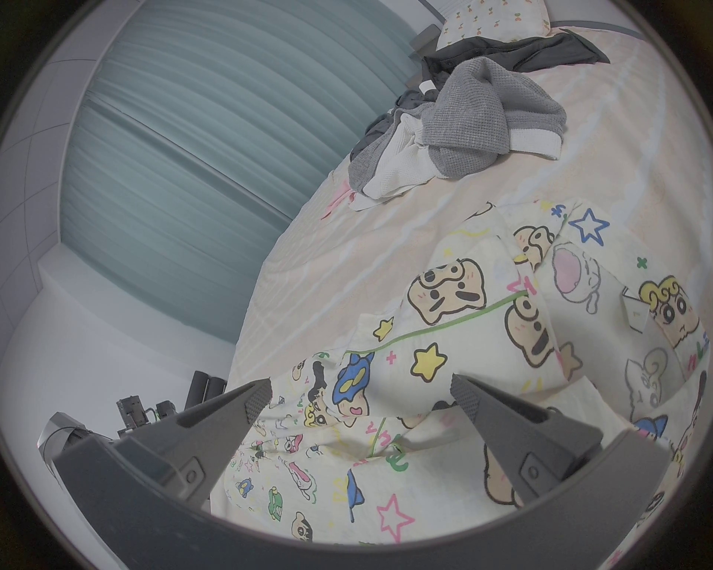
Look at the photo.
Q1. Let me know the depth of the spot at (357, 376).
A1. It's roughly 13.4 cm from the lens.

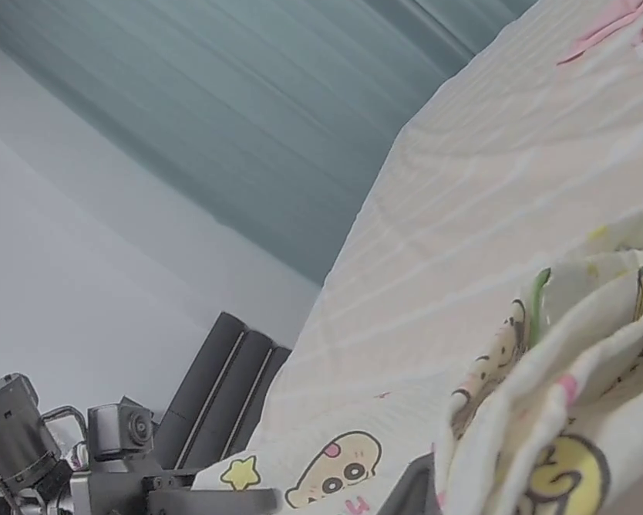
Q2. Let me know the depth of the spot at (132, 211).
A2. It's roughly 221.3 cm from the lens.

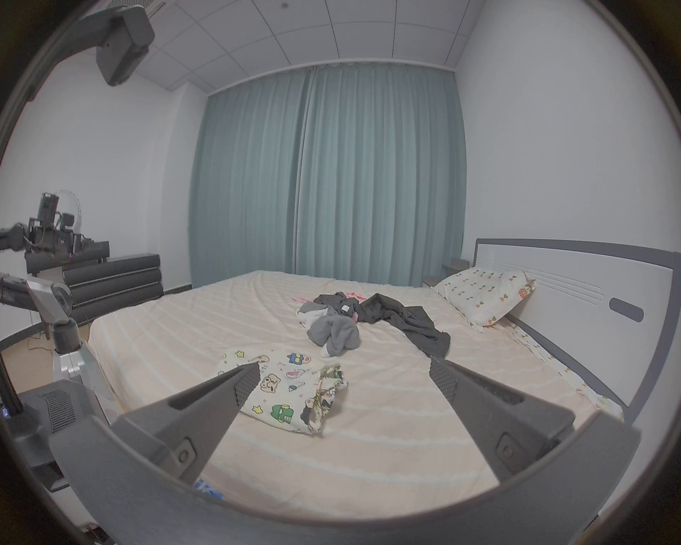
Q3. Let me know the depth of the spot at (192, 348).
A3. It's roughly 45.2 cm from the lens.

